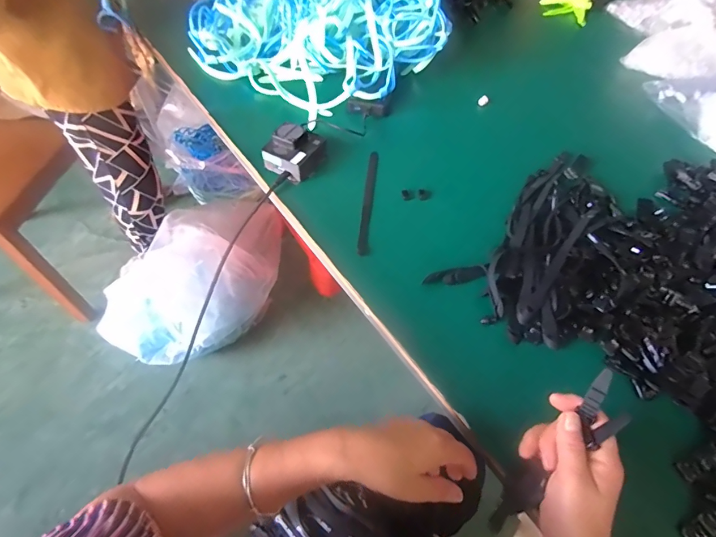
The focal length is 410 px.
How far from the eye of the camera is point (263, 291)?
1098 mm

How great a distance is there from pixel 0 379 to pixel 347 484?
1184 mm

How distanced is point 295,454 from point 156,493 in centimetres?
11.6

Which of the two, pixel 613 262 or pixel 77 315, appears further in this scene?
pixel 77 315

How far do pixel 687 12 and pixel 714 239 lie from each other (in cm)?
59.2

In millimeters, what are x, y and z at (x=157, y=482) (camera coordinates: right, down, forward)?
(-166, 177, 337)

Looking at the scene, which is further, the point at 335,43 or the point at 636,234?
the point at 335,43

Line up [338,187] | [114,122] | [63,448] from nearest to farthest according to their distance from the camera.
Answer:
1. [338,187]
2. [114,122]
3. [63,448]

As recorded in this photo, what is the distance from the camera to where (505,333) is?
47.1 centimetres

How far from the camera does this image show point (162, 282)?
40.44 inches

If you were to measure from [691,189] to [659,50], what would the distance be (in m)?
0.414

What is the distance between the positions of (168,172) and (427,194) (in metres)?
1.366

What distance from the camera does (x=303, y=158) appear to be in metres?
0.601

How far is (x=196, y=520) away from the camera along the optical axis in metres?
0.333

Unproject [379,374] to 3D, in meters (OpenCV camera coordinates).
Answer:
(0.063, 0.309, 1.184)

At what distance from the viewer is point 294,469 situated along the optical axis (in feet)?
1.109

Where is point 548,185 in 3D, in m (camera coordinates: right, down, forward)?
(0.289, -0.126, 0.616)

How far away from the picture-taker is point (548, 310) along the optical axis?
480mm

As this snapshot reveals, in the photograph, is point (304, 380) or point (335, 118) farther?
point (304, 380)

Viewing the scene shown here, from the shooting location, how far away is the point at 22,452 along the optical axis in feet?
3.369

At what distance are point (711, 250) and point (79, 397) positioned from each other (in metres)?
1.418

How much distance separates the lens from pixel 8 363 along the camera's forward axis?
1.171 meters

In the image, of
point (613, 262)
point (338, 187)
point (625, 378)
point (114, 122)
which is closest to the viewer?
point (625, 378)
